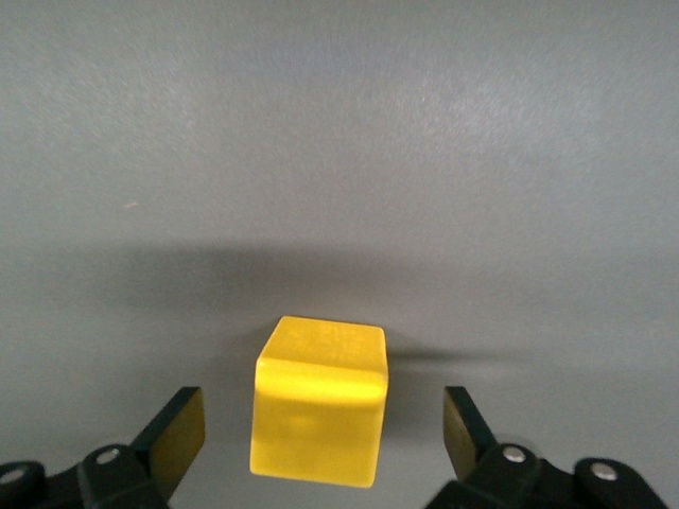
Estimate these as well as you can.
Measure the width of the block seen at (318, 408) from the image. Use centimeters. 4.7
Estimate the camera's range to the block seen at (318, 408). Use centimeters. 14.4
